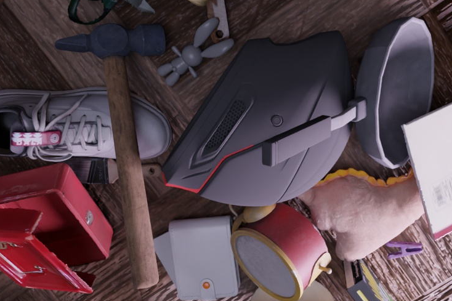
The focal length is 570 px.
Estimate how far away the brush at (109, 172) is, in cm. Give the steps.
Edge pixels: (63, 162), (160, 166)
Physical size parallel to the image plane ≈ 13.5 cm
Size in pixels = √((160 - 63)² + (166 - 162)²) = 97 px
Depth = focal length × physical size / size in pixels = 570 × 13.5 / 97 = 79.3 cm
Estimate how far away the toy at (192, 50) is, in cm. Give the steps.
Edge pixels: (157, 70), (218, 22)
Physical size parallel to the image plane ≈ 10.1 cm
Size in pixels = √((218 - 157)² + (70 - 22)²) = 78 px
Depth = focal length × physical size / size in pixels = 570 × 10.1 / 78 = 73.8 cm
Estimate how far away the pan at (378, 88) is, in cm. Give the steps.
Edge pixels: (270, 166), (420, 19)
Physical size parallel to the image plane ≈ 22.4 cm
Size in pixels = √((420 - 270)² + (166 - 19)²) = 210 px
Depth = focal length × physical size / size in pixels = 570 × 22.4 / 210 = 60.8 cm
